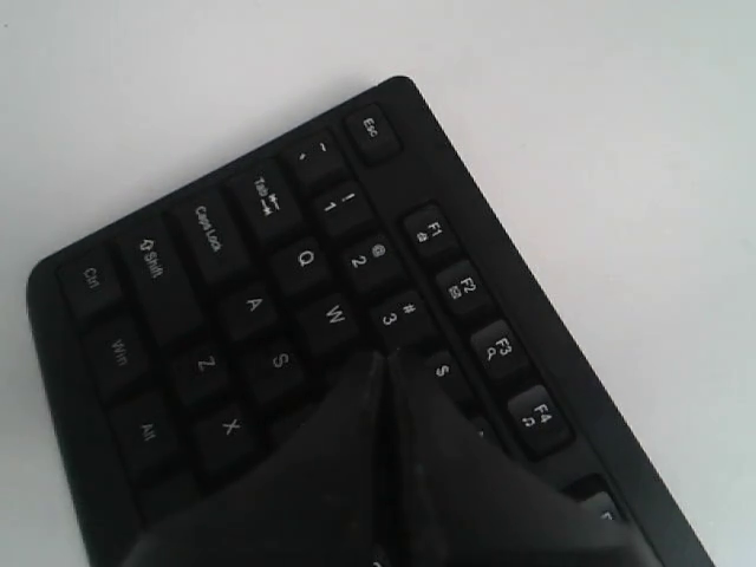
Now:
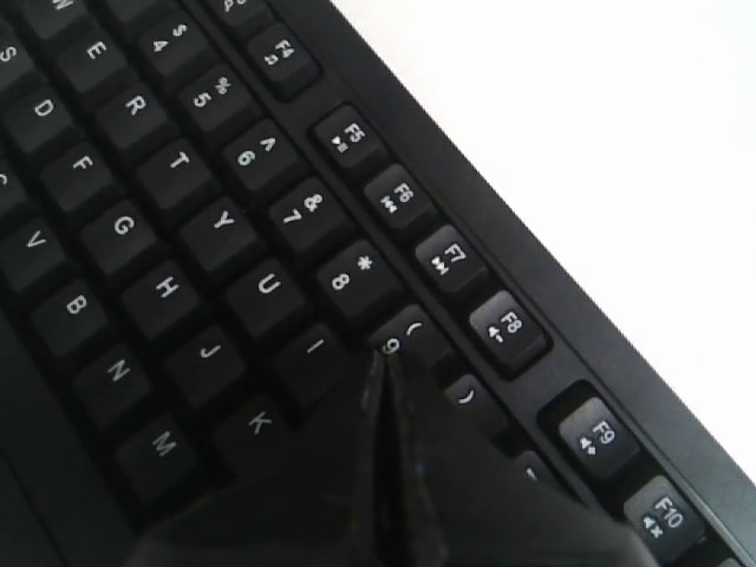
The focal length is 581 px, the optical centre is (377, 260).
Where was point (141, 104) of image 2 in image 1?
hidden
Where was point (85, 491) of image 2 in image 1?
out of view
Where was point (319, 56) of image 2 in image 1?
[573, 420]
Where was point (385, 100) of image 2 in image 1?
[638, 485]
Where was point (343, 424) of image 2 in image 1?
on the gripper
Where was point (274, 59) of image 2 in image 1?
[532, 421]
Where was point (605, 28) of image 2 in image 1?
out of view
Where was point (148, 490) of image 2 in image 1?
out of view
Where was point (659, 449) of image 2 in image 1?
out of view
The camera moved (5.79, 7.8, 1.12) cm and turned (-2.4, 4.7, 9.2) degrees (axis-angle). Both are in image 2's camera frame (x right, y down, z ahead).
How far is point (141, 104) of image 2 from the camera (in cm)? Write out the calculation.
Same point in image 1: hidden, so can't triangulate
Depth by eye: about 14.2 cm
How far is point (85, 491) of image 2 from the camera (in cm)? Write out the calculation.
Same point in image 1: out of view, so can't triangulate
Depth by eye: about 12.5 cm
